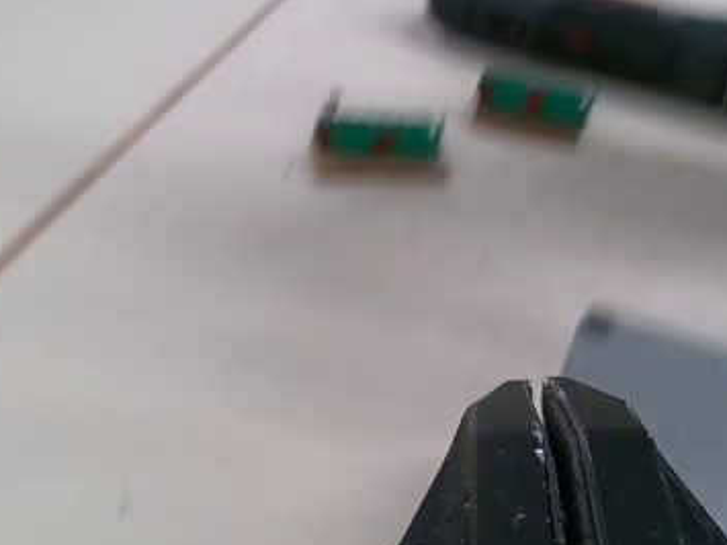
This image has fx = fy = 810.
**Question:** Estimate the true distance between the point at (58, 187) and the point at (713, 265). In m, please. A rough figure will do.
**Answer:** ~0.23 m

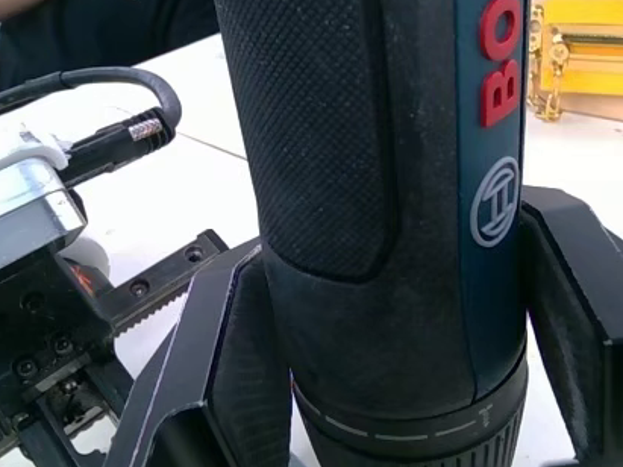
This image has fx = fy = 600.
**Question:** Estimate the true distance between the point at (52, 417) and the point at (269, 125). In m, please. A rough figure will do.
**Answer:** ~0.13 m

